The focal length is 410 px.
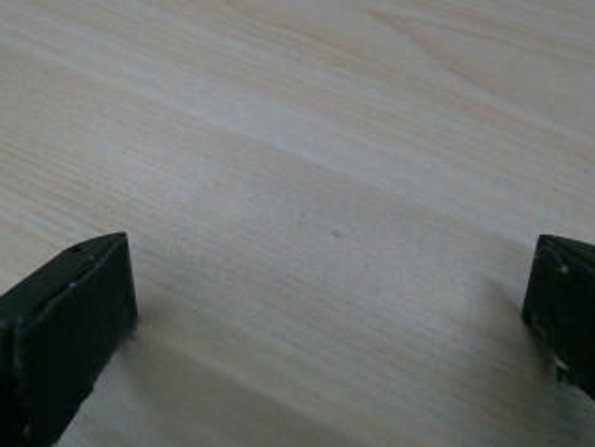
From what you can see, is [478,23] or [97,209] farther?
[478,23]

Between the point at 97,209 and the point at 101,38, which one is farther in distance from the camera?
the point at 101,38

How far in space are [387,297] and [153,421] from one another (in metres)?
0.061

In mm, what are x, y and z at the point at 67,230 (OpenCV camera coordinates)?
(-62, 2, 109)

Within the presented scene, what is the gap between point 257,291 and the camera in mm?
102

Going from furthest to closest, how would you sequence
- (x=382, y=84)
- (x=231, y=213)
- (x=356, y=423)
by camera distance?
1. (x=382, y=84)
2. (x=231, y=213)
3. (x=356, y=423)

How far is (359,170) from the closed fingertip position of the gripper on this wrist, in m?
0.025

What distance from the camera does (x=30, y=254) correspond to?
0.105 meters

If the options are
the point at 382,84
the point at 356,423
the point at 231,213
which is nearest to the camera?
the point at 356,423

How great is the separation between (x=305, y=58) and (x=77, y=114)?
76 mm

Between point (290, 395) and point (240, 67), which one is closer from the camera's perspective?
point (290, 395)

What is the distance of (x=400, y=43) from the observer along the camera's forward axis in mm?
141

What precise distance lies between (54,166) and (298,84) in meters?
0.078

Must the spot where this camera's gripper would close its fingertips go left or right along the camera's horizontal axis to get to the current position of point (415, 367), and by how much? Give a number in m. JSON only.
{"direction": "right", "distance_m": 0.020}

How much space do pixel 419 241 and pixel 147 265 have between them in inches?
2.82

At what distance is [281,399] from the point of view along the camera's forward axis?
0.091 meters

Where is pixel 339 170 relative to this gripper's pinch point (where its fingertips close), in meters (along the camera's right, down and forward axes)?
(0.005, -0.022, 0.005)

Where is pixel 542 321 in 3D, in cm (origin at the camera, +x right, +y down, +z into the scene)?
(4.9, 2.0, 8.2)

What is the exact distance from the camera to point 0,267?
0.104 metres

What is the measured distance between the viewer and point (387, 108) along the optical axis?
12.8cm

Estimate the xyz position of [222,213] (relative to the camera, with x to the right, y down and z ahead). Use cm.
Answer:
(-2.1, -0.3, 11.1)

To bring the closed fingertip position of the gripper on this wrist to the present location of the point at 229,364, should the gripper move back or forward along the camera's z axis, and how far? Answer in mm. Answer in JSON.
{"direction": "back", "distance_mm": 19}

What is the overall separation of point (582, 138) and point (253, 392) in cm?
12.0

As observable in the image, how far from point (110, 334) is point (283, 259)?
0.148 feet

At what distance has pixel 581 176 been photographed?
117 millimetres

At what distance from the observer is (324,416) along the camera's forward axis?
0.090 meters

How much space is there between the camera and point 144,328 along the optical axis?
9.7 centimetres
